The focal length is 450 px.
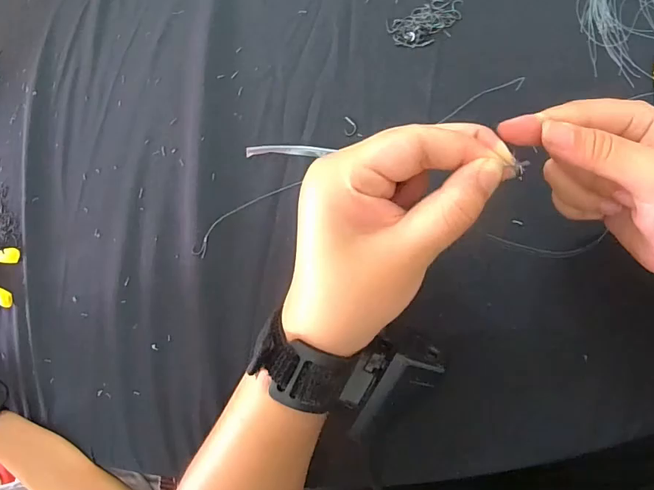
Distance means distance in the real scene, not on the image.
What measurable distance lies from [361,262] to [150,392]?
0.24 m

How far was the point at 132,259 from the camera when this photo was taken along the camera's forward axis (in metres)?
0.36

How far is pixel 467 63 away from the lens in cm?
30.5

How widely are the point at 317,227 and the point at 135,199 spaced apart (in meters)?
0.24

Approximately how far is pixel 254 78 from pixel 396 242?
0.23 metres

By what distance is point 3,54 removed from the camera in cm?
49.7

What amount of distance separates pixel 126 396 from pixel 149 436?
0.04 m

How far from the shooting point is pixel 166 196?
357 millimetres

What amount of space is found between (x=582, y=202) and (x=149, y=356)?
32.6 cm

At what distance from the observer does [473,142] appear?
0.606 ft

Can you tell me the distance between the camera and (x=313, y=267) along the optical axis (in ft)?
0.66

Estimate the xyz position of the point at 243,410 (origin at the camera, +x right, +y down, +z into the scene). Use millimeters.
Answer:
(-46, 89, 229)

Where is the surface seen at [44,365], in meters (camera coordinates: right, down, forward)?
(-0.280, 0.124, 0.370)

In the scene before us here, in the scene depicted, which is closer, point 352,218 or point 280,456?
point 352,218

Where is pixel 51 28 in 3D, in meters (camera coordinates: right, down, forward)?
(-0.375, -0.275, 0.465)

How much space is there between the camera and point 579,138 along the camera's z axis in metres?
0.17

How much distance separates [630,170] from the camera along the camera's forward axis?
0.16 metres

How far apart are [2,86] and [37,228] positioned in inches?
10.32

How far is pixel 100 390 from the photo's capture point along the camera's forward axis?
13.61 inches
